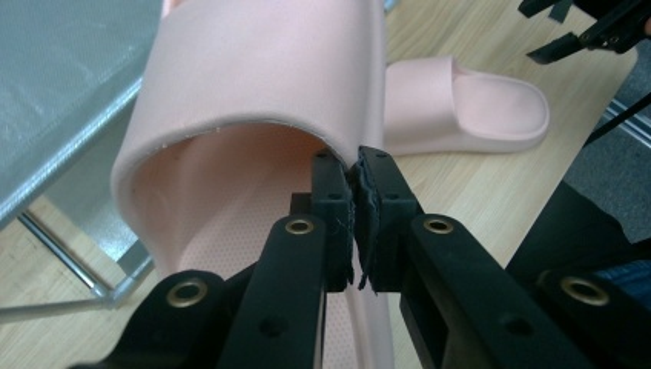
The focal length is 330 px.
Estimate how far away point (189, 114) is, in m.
0.102
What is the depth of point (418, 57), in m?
0.412
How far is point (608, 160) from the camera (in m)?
1.118
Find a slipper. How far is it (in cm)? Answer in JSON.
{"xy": [450, 109], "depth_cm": 31.0}
